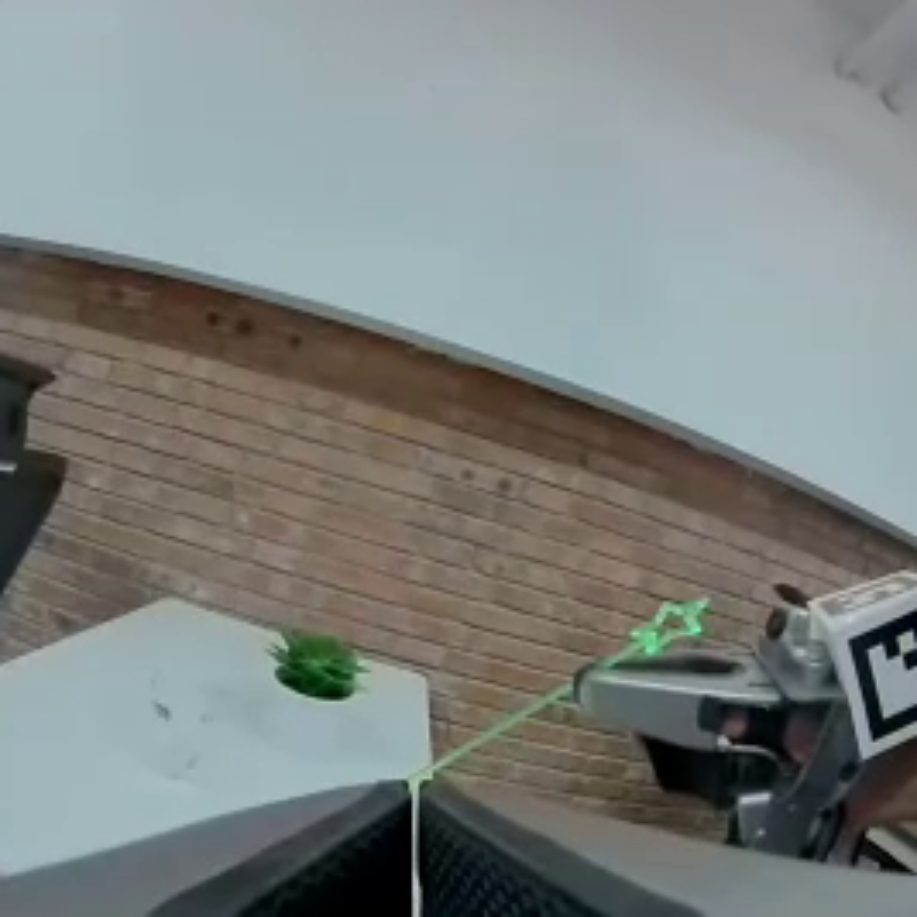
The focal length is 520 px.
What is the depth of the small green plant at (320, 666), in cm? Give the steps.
True size ≈ 11.2 cm
Edge pixels: (276, 666), (362, 666)
Apparent size = 362 − 276 = 86 px
Depth = focal length × true size ÷ apparent size = 520 × 11.2 ÷ 86 = 67.7 cm
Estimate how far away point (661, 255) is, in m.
0.987
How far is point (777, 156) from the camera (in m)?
0.986
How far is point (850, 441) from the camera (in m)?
1.035
